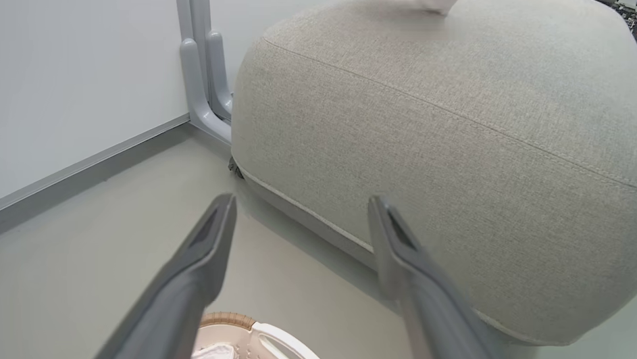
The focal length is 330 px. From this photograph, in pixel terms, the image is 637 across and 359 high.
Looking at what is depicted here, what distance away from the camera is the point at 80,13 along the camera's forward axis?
0.454m

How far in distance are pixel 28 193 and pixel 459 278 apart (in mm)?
663

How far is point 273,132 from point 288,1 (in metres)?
0.540

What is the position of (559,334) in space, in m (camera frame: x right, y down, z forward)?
(0.276, 0.178, 0.381)

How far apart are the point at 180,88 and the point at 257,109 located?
0.992ft

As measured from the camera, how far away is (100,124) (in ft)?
1.816

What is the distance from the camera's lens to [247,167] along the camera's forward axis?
1.734 ft

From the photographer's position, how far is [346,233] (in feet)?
1.545

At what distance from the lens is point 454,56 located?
1.293 feet

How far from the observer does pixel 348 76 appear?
0.391 metres

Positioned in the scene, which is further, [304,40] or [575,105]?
[304,40]

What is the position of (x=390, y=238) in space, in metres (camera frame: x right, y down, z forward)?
(0.019, 0.016, 0.089)

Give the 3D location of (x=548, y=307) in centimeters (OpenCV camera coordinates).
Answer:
(24.7, 13.7, 35.9)

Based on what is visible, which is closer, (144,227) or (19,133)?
(19,133)

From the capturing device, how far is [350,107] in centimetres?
38.7

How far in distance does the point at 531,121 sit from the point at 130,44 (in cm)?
59.6

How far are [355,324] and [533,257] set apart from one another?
0.860 ft

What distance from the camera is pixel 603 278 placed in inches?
12.79

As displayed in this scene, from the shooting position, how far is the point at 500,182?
33.5 cm

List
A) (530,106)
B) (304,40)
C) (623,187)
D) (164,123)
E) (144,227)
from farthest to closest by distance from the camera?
(164,123) > (144,227) > (304,40) > (530,106) > (623,187)

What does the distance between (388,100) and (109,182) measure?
1.846 ft

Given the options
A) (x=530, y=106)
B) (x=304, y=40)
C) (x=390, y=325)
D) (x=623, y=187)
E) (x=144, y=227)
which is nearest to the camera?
(x=623, y=187)

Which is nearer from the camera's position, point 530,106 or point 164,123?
point 530,106
